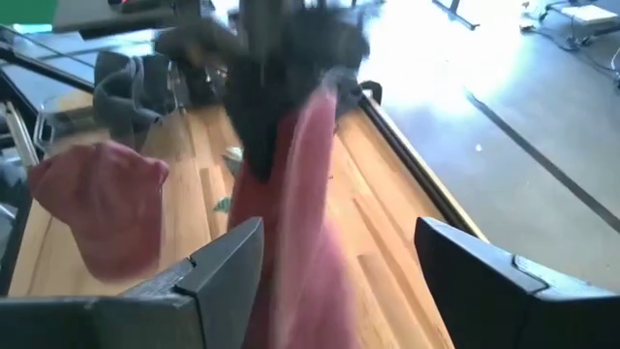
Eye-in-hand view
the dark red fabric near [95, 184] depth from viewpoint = 44.9 centimeters
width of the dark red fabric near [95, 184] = 16.4 centimeters
